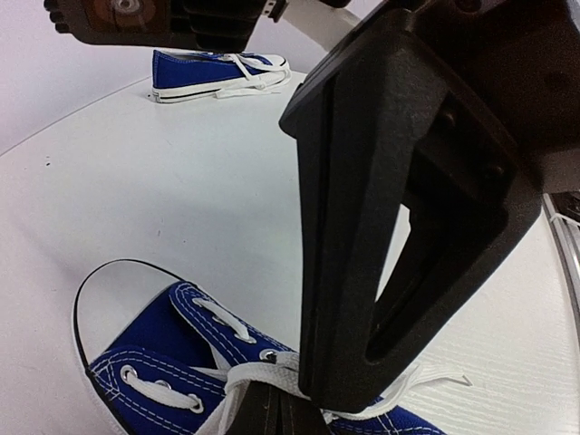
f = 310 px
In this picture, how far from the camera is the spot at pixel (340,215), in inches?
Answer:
Maybe 2.4 inches.
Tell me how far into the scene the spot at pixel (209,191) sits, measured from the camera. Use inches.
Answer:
It's 11.0 inches away.
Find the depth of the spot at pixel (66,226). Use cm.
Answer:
I'd estimate 22.8 centimeters.
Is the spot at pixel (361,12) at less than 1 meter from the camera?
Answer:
yes
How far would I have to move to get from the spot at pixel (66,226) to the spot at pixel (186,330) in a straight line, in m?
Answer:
~0.183 meters
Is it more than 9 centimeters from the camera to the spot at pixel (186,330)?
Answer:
yes
